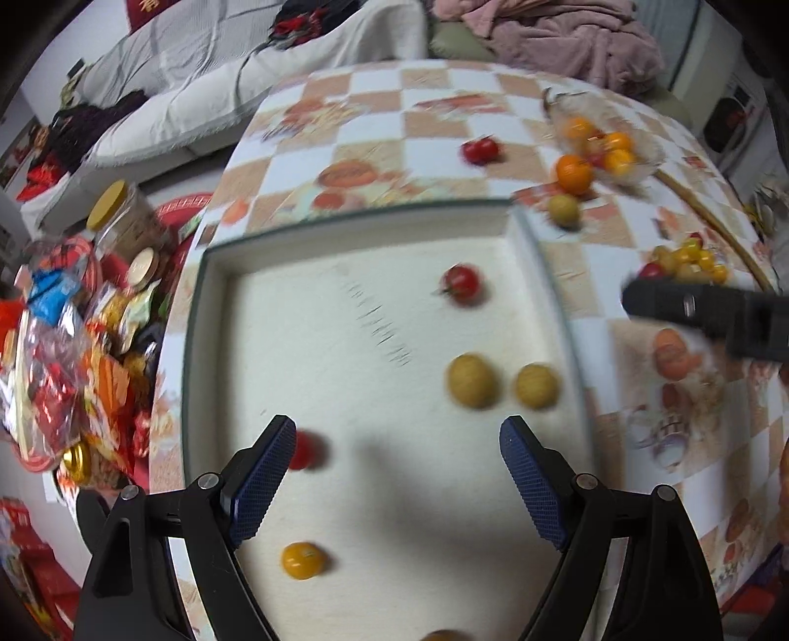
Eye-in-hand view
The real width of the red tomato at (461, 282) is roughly 0.022 m.
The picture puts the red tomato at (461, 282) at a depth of 0.163 m.
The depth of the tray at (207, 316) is 0.167 m.
